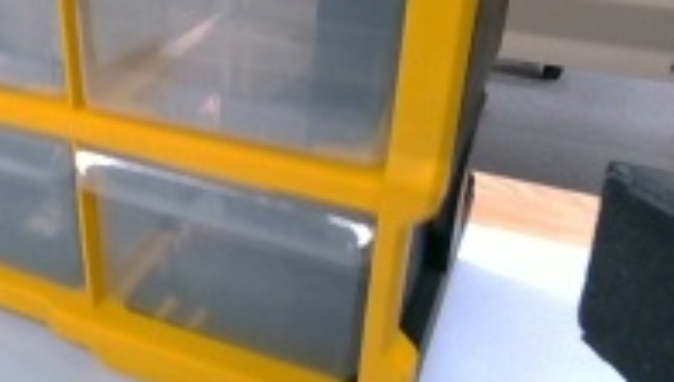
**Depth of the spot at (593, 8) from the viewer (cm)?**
Somewhere near 136 centimetres.

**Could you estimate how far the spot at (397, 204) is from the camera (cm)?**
It's about 24 centimetres away.

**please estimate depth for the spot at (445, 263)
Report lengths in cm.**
Looks like 32 centimetres.

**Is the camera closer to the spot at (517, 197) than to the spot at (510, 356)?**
No

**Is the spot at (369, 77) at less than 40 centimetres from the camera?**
Yes

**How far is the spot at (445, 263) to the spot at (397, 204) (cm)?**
approx 9 centimetres

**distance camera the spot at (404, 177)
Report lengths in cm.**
Around 23 centimetres.

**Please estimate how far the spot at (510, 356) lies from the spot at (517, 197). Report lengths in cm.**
Estimated: 18 centimetres.

